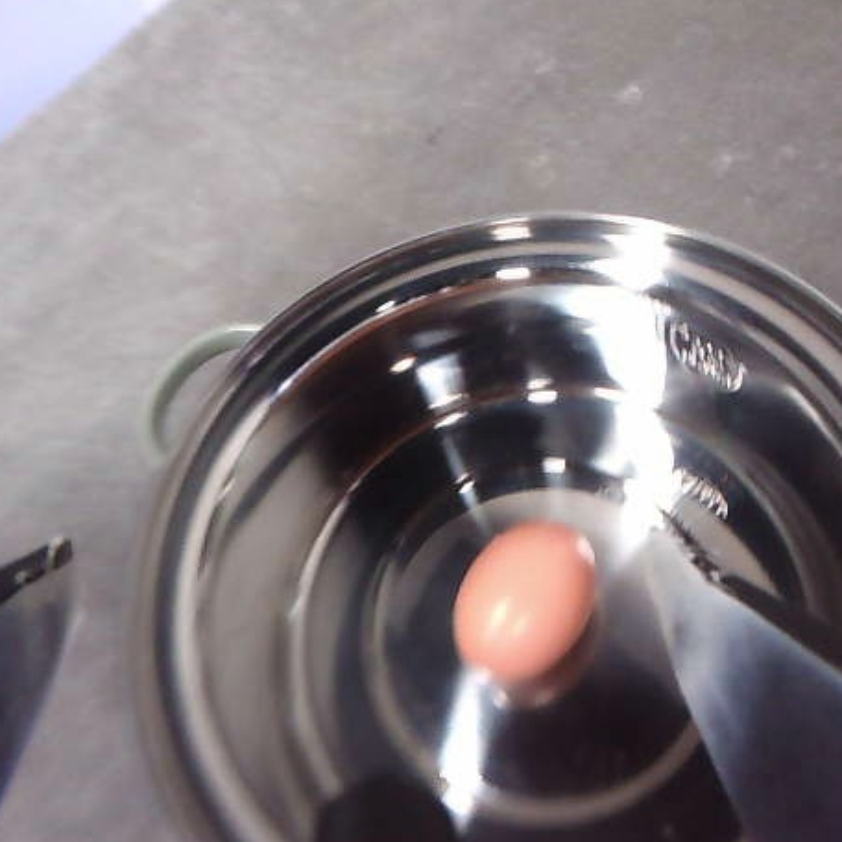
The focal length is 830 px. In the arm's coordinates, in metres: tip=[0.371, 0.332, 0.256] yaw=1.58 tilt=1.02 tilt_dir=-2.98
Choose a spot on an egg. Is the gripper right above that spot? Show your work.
Egg: pixel (525, 602)
Spot straight below the gripper: (499, 797)
Error right in the picture ≈ 0.016 m
Error up in the picture ≈ 0.050 m
Picture right, in the arm's axes = (cos(yaw), sin(yaw)) = (cos(1.58), sin(1.58)) = (-0.009, 1.000)
Picture up, in the arm's axes = (-sin(yaw), cos(yaw)) = (-1.000, -0.009)
Move = error right × picture right + error up × picture up = 0.016 × (-0.009, 1.000) + 0.050 × (-1.000, -0.009) = (-0.050, 0.016) m
New position = tip + move = (0.371, 0.332) + (-0.050, 0.016) = (0.321, 0.348) m
Distance to move = √((-0.050)² + 0.016²) = 0.052 m
Lined up (within 0.02 m)? 0.052 ≥ 0.02, so no
